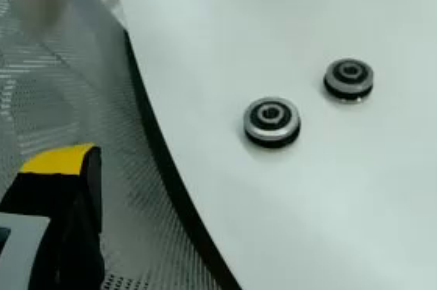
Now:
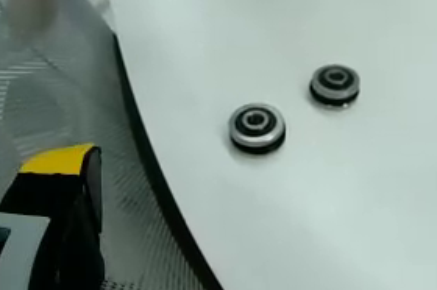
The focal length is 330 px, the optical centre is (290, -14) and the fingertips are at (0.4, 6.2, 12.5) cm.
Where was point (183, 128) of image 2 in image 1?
[197, 123]
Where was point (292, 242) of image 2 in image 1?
[307, 237]
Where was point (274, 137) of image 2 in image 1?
[289, 131]
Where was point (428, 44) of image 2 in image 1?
out of view
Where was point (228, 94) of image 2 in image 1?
[240, 88]
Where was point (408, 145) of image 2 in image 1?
[420, 140]
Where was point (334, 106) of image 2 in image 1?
[348, 100]
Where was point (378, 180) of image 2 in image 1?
[391, 174]
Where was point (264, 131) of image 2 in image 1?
[279, 125]
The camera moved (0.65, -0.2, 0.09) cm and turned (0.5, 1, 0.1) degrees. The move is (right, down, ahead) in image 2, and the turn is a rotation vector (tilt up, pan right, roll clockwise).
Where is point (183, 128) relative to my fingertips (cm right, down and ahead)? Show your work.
Same point in image 1: (197, 123)
Lens distortion: too large to triangulate
Estimated depth: about 24.1 cm
Right of the camera: about -8.7 cm
Down from the camera: about 11.5 cm
Offset = (right, down, depth) - fingertips = (-8.7, 11.5, 24.1) - (0.4, 6.2, 12.5) = (-9.1, 5.3, 11.6) cm
Would closing now pinch that exact spot? no
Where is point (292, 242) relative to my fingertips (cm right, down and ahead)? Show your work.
Same point in image 1: (307, 237)
Lens distortion: too large to triangulate
Estimated depth: about 15.6 cm
Right of the camera: about 0.2 cm
Down from the camera: about 15.5 cm
Offset = (right, down, depth) - fingertips = (0.2, 15.5, 15.6) - (0.4, 6.2, 12.5) = (-0.2, 9.3, 3.1) cm
Would closing now pinch that exact spot? no
